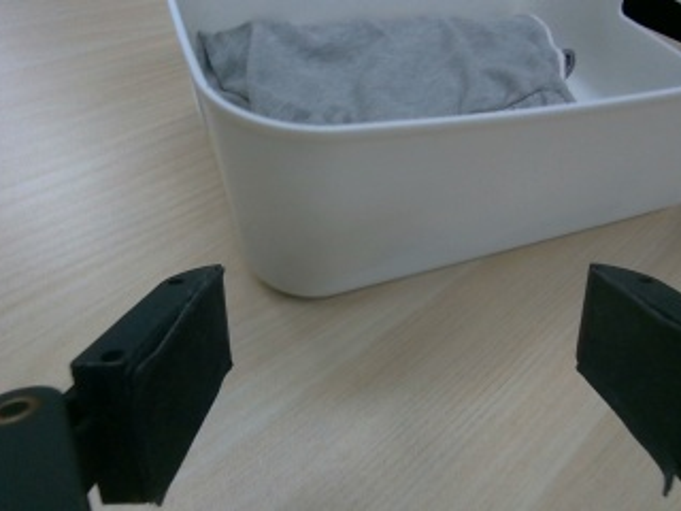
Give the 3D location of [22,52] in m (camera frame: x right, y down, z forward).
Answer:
(-0.213, -0.137, 0.321)

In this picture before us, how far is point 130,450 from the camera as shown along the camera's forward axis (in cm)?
6.6

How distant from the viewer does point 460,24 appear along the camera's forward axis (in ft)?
0.993

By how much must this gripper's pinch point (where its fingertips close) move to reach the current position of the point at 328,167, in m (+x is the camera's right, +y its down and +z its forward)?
(-0.020, -0.034, 0.028)

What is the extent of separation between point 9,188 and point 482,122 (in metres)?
0.231

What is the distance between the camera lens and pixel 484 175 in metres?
0.166

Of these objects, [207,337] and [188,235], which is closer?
[207,337]

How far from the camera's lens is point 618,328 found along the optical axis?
0.081 m

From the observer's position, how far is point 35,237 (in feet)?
0.723

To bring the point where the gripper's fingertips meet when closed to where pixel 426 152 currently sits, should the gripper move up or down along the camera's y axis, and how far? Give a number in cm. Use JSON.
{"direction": "up", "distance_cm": 4.1}

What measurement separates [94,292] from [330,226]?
112 mm

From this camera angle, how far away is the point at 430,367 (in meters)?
0.186

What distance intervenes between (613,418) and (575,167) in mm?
101

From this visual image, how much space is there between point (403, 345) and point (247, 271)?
78 millimetres

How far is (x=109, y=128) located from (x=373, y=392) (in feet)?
0.706

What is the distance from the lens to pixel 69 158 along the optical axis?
256 millimetres

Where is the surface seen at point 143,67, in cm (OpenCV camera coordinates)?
(-13.2, -12.7, 31.7)

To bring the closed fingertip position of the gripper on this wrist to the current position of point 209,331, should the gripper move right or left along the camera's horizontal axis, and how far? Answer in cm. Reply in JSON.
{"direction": "left", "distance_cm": 4.1}

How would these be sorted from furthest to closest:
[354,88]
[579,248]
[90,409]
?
[354,88]
[579,248]
[90,409]

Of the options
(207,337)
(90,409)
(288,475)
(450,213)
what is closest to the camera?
(90,409)

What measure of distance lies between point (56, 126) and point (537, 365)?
28.5cm

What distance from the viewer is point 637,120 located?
6.55 inches

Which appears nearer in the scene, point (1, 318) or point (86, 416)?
point (86, 416)

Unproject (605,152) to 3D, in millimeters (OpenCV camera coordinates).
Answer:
(106, -41, 177)

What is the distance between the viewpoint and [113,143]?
0.265 m

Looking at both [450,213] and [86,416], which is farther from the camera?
[450,213]

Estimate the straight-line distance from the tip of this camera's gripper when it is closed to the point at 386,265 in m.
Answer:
0.083
